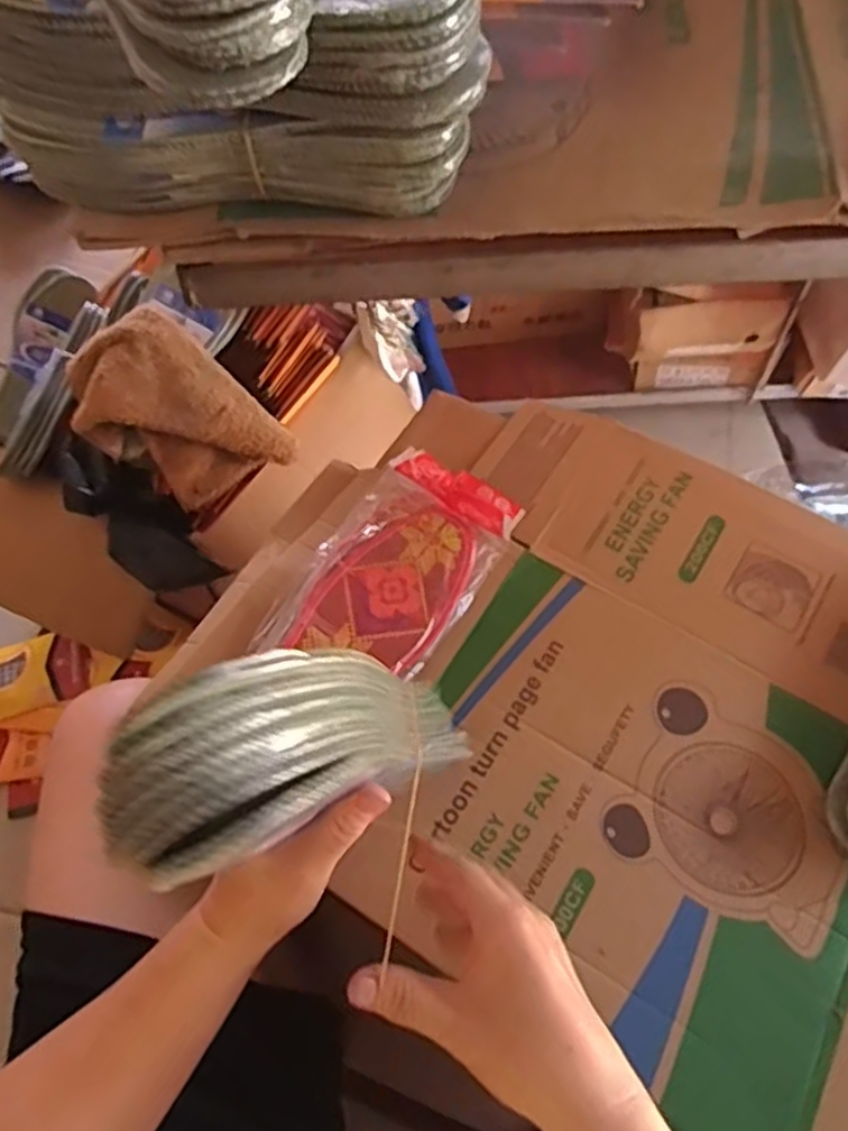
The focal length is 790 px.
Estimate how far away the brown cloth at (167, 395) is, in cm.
77.6
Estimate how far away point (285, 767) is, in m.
0.306
